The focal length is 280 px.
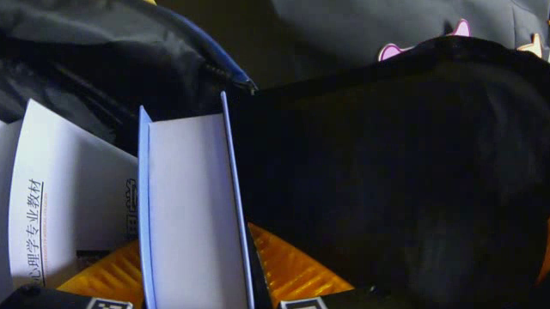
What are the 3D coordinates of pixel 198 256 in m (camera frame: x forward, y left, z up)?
(0.100, 0.028, -0.047)

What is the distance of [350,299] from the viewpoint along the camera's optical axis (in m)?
0.08

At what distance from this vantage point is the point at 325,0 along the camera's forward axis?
36.5 cm

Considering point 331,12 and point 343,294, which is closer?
point 343,294

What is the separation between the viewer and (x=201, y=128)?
0.399 feet

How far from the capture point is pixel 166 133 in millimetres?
118

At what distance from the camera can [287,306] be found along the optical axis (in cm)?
7.7

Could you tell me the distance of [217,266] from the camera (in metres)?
0.10

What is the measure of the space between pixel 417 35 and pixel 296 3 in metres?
0.27

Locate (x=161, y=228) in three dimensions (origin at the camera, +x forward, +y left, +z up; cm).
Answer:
(10.1, 4.5, -3.6)

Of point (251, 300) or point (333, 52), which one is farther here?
point (333, 52)

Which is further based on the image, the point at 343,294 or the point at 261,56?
the point at 261,56

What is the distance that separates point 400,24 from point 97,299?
0.57 m

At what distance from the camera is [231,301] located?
3.68 inches

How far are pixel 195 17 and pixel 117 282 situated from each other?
403mm

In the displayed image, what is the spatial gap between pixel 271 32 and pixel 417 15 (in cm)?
30.2

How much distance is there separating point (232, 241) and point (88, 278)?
2.51 inches

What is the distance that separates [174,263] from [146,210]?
0.090ft

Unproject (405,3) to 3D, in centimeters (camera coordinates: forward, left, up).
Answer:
(39.1, -26.6, 29.7)

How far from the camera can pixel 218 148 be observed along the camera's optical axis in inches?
4.69

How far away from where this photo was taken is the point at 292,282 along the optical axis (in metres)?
0.10
